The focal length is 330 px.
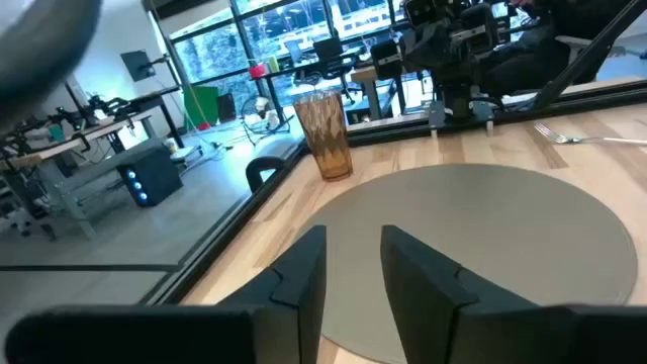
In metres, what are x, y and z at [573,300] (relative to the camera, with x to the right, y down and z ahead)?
(0.206, 0.096, 0.268)

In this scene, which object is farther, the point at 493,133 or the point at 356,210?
the point at 493,133

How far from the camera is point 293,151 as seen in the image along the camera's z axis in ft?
2.660

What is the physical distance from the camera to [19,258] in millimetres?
3019

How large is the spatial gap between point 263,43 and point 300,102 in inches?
179.56

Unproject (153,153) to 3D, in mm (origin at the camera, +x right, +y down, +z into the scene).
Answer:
(-1751, -327, 3303)

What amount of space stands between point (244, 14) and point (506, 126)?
15.636 ft

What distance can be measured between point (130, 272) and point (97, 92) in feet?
8.534

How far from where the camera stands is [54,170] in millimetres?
2832

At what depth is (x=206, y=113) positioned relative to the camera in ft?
17.057

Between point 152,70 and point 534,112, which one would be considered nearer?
point 534,112

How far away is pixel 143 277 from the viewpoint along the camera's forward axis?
2.105 metres

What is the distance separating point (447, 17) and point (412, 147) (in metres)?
0.242

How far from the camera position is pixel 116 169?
3.198m

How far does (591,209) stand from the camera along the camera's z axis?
360mm

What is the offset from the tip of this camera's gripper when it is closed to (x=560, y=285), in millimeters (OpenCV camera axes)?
(196, 69, 175)

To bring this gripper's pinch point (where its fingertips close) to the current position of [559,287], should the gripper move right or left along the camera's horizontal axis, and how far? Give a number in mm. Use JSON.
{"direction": "right", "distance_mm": 194}

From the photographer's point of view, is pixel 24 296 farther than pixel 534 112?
Yes

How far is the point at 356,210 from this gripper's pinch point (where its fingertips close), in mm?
395

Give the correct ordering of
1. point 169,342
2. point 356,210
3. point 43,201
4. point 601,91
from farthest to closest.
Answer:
1. point 43,201
2. point 601,91
3. point 356,210
4. point 169,342

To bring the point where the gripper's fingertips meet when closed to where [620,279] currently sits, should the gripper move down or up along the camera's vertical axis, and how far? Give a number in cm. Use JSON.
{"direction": "down", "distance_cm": 6.1}

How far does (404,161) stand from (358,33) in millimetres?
4099

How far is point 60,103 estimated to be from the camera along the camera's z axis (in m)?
3.332

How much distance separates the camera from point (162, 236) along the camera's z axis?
8.509 feet

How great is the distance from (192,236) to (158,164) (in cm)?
129.3

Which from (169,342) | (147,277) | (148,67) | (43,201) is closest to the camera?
(169,342)

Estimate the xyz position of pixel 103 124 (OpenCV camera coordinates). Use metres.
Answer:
(-2.296, -0.625, 3.351)
